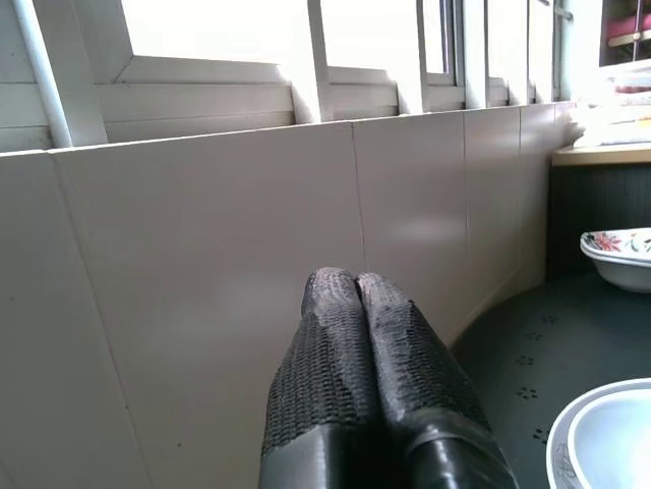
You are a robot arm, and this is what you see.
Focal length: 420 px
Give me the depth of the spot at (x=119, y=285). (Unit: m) It's roughly 0.181m from the lens.
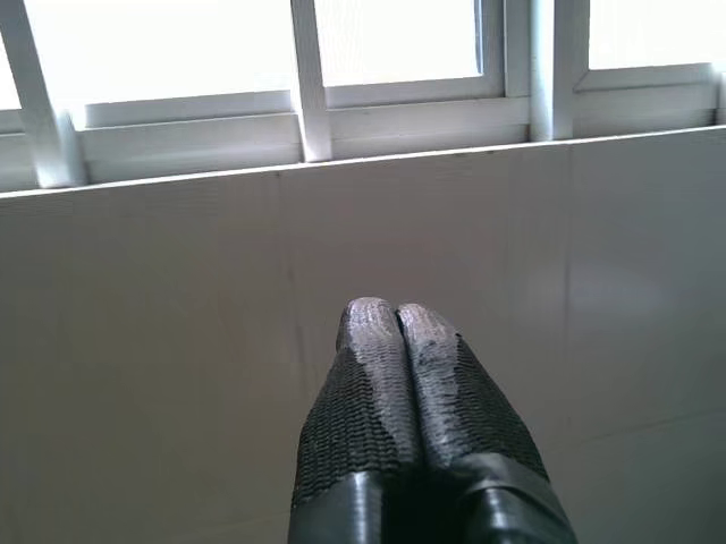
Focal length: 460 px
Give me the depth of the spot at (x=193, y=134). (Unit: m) It's roughly 0.318m from the lens.
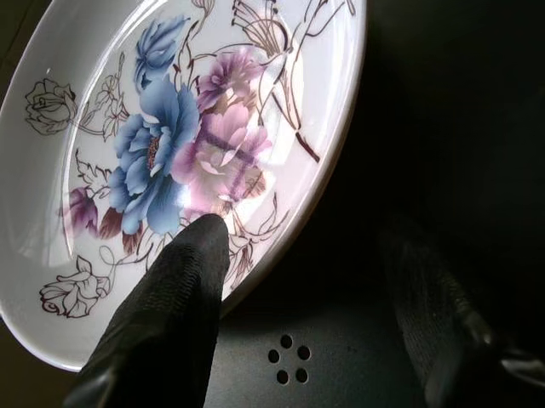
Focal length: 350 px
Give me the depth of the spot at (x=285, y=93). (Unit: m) It's roughly 0.123m from the lens.
